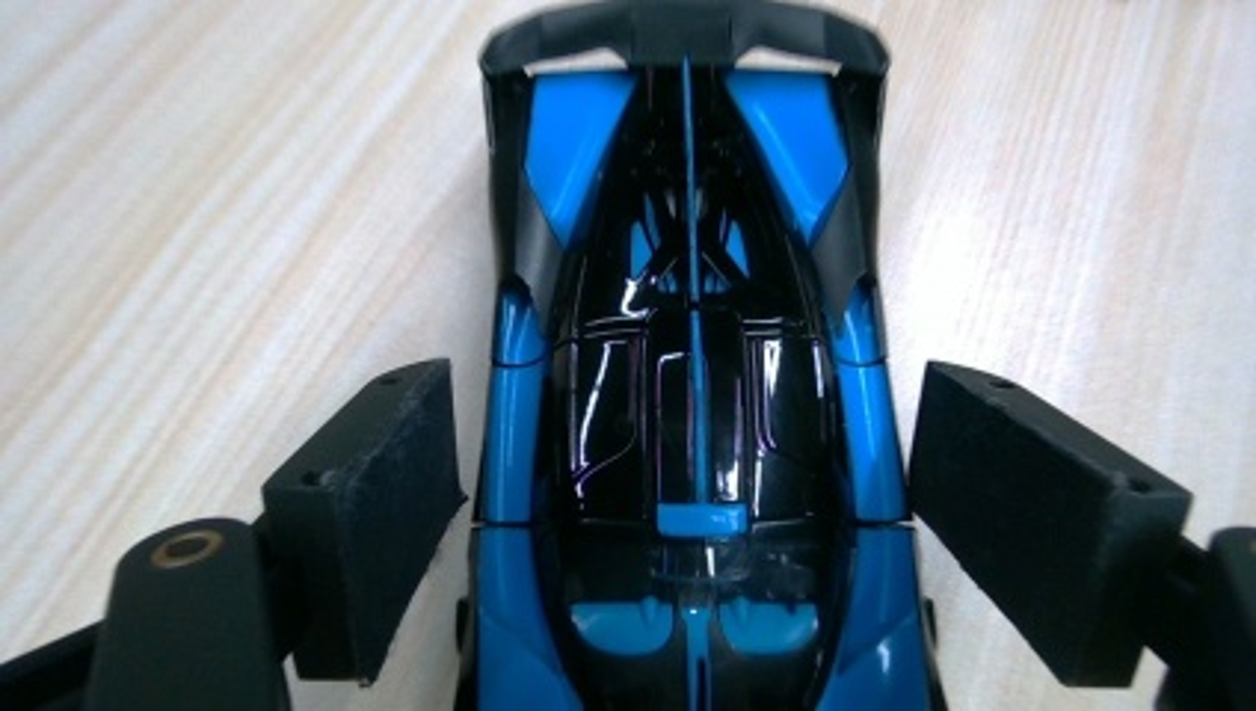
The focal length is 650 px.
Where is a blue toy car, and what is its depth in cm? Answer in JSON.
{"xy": [694, 543], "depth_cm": 7.6}
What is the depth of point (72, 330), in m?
0.128
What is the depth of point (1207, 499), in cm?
11.6
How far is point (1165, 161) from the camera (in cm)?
13.8
